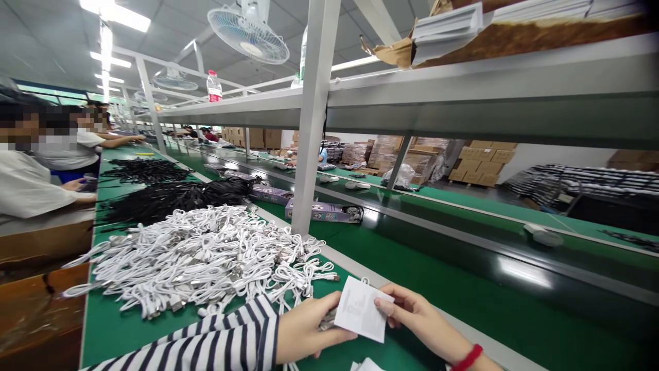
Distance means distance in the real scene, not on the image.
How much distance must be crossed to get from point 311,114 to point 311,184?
20.4cm

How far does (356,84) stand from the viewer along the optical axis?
11.74 inches

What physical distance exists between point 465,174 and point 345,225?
579.3 centimetres

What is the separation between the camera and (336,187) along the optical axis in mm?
1040

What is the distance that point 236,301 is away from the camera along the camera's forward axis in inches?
11.18

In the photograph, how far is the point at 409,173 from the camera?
98.2cm

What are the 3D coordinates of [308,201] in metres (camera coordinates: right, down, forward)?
(-0.054, 0.056, 0.422)

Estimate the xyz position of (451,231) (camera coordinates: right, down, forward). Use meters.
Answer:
(0.463, 0.228, 0.608)

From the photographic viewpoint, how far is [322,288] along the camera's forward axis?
1.066 ft

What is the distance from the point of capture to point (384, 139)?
5141mm

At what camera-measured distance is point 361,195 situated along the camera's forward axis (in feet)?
3.660

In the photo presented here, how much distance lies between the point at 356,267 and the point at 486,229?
0.699 metres

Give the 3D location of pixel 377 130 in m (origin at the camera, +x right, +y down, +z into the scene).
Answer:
(0.329, -0.490, 1.097)

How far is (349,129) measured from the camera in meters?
1.127

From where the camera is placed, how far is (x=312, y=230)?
0.576 meters
